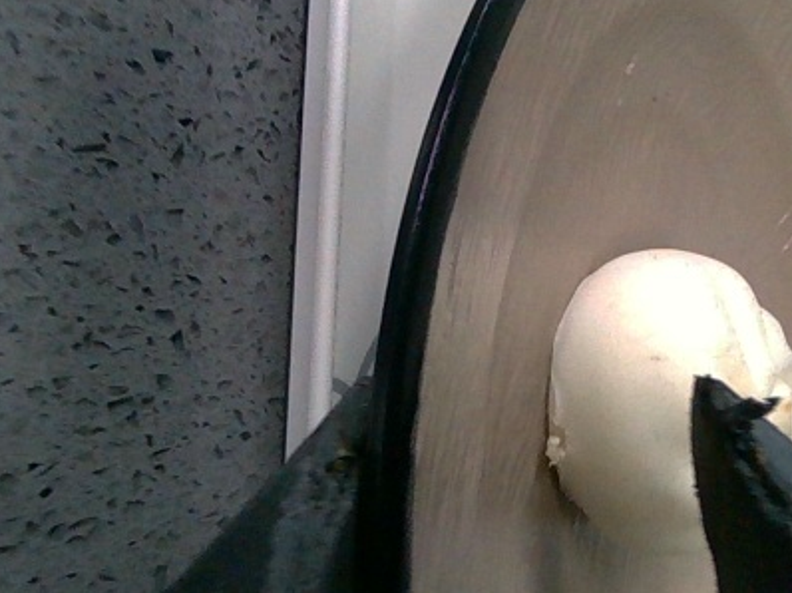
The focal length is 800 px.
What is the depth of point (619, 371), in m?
0.133
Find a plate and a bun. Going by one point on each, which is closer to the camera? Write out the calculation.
Plate: pixel (661, 76), depth ≈ 16.6 cm
Bun: pixel (651, 375), depth ≈ 13.2 cm
Depths: 13.2 < 16.6
Closer: bun
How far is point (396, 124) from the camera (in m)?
0.145
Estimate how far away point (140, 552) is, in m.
0.112
